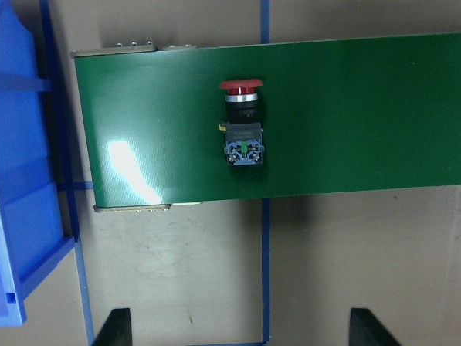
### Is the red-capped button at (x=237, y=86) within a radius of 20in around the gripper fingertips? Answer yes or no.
Yes.

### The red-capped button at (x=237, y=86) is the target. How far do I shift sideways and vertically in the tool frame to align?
Right 0.2in; up 5.1in.

